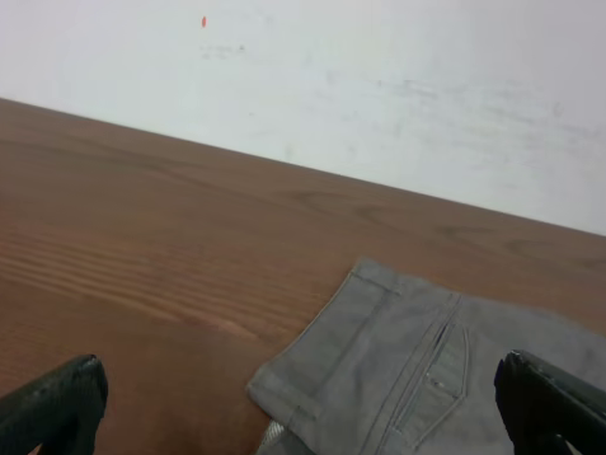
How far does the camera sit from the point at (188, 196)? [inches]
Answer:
About 18.8 inches.
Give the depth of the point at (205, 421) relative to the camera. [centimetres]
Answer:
About 25.4 centimetres.
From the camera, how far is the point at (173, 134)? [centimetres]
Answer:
About 58.9 centimetres.
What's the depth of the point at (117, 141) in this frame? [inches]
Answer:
About 22.0 inches.
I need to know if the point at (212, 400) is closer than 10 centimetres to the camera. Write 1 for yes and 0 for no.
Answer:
0
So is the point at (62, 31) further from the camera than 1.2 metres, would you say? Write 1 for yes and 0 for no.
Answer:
0
